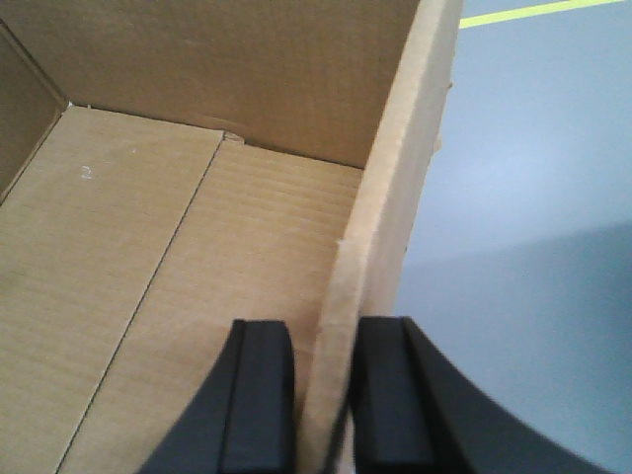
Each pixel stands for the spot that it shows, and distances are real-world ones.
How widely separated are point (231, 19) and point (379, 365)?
221 mm

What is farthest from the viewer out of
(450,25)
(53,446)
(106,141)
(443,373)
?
(106,141)

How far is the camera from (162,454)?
0.221ft

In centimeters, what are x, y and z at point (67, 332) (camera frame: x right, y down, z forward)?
(-15.4, 7.0, 30.3)

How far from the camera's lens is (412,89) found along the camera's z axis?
0.365 ft

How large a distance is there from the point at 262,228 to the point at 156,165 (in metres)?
0.099

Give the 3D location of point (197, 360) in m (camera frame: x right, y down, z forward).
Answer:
(-0.070, 0.083, 0.285)

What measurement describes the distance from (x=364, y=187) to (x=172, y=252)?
0.244m

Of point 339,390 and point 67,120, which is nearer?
point 339,390

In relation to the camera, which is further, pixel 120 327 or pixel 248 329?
pixel 120 327

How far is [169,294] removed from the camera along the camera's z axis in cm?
30.7

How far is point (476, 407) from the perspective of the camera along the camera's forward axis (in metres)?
0.074

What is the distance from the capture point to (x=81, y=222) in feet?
1.123

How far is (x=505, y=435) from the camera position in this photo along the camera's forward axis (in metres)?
0.067

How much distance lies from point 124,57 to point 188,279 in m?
0.150

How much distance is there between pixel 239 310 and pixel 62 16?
8.28 inches

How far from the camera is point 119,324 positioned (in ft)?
0.990

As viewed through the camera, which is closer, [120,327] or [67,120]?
[120,327]

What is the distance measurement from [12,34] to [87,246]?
5.93 inches

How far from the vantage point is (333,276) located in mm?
97

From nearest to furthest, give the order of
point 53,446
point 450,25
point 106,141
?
point 450,25 → point 53,446 → point 106,141

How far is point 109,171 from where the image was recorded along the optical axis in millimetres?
360

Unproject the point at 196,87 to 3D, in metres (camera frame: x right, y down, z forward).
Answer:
(-0.079, -0.087, 0.322)
